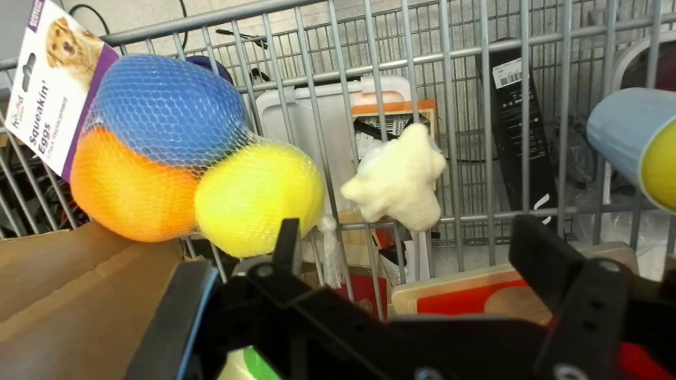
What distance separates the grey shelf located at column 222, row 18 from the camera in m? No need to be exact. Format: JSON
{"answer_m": 0.23}

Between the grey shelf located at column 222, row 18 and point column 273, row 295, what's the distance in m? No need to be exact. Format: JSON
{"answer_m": 0.19}

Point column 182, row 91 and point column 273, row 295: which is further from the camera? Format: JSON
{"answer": "point column 182, row 91"}

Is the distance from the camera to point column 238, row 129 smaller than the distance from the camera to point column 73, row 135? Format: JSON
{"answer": true}

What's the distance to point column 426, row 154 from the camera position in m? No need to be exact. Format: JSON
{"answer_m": 0.22}

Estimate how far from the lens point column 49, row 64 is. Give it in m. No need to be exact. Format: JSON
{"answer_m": 0.25}

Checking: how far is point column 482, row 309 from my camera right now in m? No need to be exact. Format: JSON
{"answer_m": 0.24}

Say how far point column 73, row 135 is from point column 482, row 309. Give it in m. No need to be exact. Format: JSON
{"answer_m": 0.29}

